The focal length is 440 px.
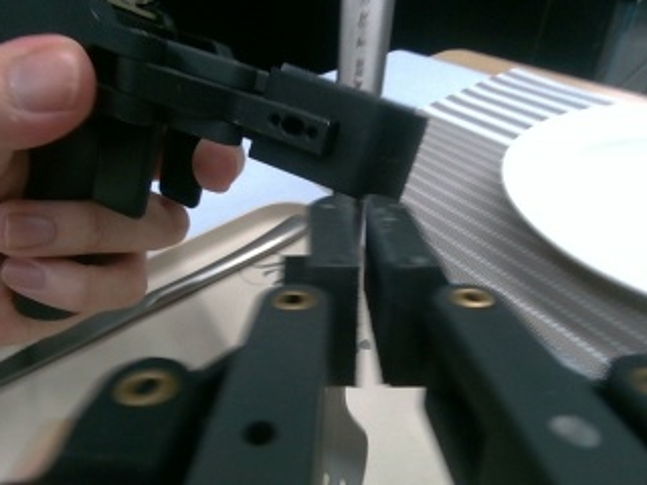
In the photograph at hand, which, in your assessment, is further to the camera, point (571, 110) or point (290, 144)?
point (571, 110)

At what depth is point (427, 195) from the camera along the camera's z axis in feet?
1.038

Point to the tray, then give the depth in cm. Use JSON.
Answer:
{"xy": [229, 237], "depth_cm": 28.9}

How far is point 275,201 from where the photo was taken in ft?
1.076

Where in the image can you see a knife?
(126, 308)

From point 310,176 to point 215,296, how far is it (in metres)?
0.163

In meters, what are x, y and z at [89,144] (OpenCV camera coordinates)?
(-0.076, -0.032, 0.142)

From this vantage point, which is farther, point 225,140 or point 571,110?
point 571,110

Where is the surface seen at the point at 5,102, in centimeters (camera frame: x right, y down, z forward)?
(-7.3, -3.2, 10.0)

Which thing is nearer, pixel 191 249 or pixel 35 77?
pixel 35 77

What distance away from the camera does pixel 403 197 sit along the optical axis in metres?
0.318

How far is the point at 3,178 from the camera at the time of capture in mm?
132

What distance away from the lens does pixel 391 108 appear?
0.331 ft

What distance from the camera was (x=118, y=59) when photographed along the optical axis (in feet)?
0.347

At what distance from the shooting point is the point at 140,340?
234 millimetres

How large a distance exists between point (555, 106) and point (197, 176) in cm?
37.7

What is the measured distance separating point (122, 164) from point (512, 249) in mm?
224

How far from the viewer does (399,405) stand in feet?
0.632

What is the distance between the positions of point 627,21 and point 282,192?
4.618 feet
